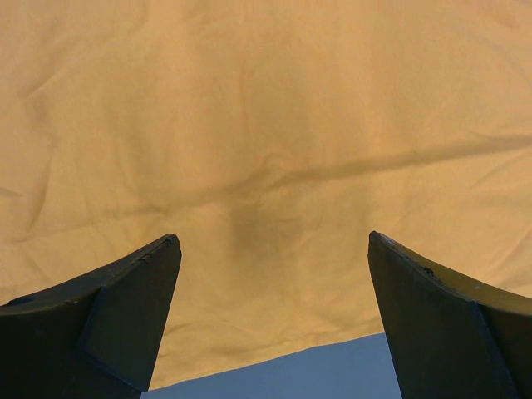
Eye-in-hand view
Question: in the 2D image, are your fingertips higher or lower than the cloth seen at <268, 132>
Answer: lower

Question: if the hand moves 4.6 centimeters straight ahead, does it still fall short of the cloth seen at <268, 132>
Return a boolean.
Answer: true

